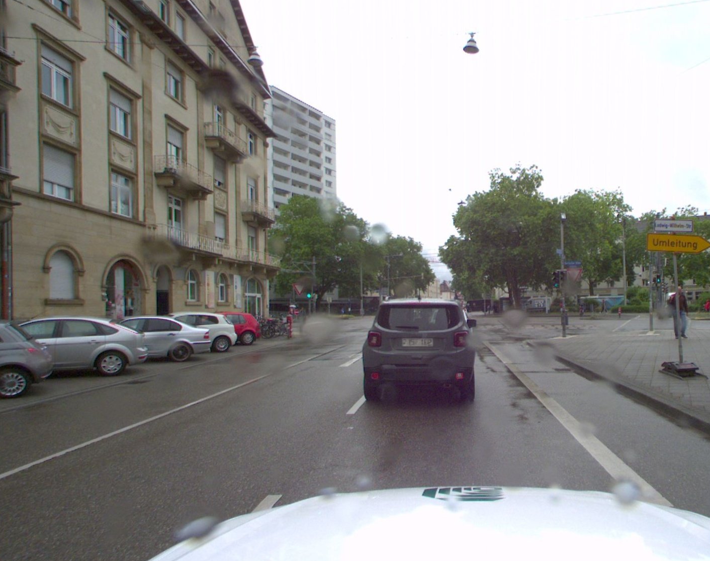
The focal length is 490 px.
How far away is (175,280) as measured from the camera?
92.8 feet

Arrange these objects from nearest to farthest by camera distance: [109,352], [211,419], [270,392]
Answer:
1. [211,419]
2. [270,392]
3. [109,352]

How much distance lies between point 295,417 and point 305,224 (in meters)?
77.6

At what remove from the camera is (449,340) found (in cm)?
707

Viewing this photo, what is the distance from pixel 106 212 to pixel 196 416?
18384 mm

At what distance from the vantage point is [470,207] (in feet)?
228

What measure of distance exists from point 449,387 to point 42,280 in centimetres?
1796

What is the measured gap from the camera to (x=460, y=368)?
698cm

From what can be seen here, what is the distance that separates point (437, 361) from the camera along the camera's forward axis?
22.9 ft

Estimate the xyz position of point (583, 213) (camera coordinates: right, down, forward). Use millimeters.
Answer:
(30355, -8869, 60040)

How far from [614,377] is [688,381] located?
4.26ft

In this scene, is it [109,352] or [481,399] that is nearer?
[481,399]

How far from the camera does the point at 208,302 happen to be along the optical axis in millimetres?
31744

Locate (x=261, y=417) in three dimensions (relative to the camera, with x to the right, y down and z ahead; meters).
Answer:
(-1.22, 1.93, 7.25)

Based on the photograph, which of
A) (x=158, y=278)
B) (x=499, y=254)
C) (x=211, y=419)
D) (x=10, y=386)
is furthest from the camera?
(x=499, y=254)

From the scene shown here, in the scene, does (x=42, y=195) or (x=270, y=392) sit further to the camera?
(x=42, y=195)

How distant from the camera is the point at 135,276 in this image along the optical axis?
84.5 ft

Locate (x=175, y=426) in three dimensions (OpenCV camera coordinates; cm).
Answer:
(-232, 197, 719)

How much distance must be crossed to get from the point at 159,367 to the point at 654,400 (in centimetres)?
1348

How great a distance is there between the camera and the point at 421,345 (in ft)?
23.4

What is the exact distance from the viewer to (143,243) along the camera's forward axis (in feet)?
84.6

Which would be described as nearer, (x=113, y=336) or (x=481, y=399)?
(x=481, y=399)

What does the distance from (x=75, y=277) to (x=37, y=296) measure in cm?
202
